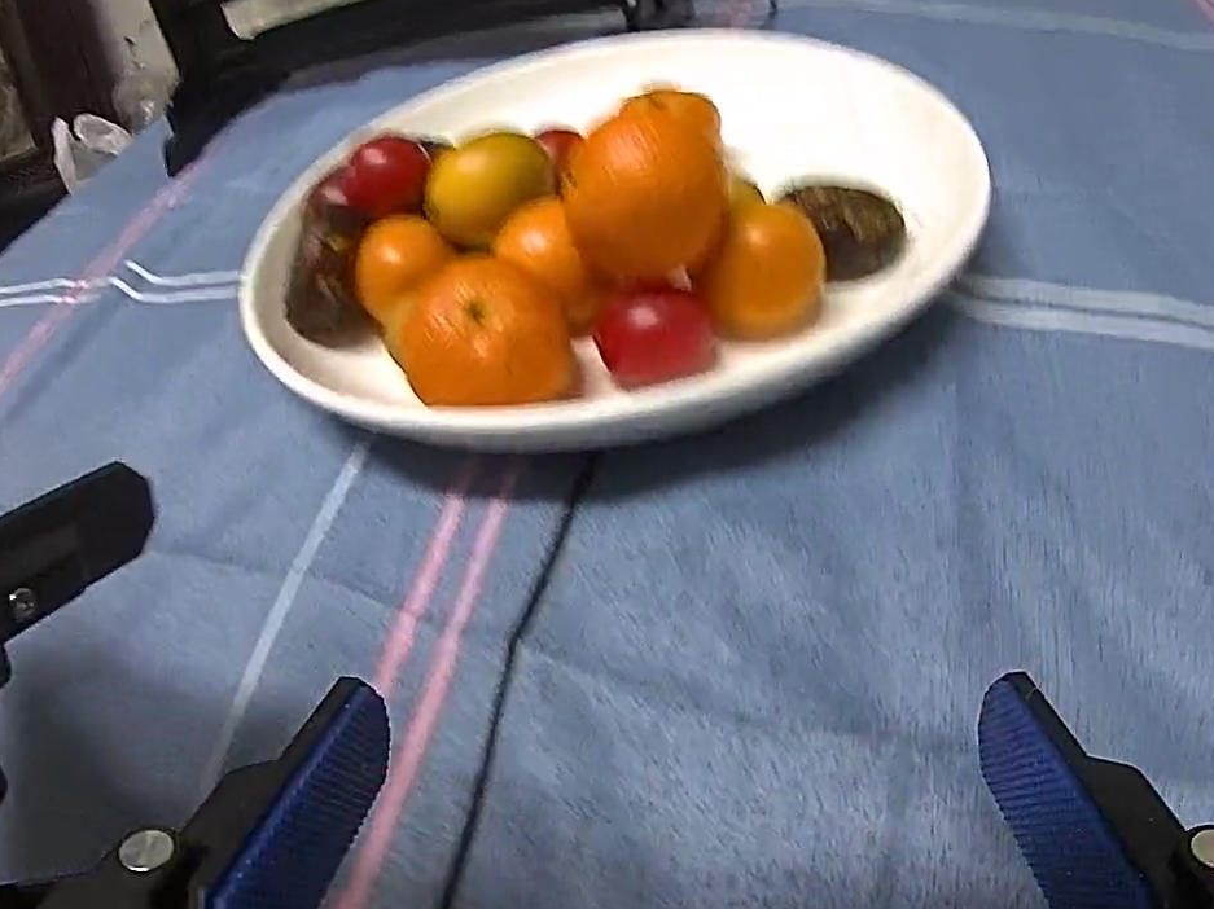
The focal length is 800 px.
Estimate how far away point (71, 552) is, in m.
0.10
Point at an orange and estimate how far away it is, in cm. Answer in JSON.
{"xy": [483, 336], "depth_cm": 18.2}
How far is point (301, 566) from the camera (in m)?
0.20
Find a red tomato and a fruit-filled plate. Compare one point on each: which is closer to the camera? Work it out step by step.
Red tomato: at (656, 336), depth: about 19.8 cm
Fruit-filled plate: at (490, 236), depth: about 22.8 cm
Comparison: 19.8 < 22.8
Closer: red tomato
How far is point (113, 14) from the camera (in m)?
1.12
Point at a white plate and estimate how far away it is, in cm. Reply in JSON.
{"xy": [807, 106], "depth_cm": 30.2}
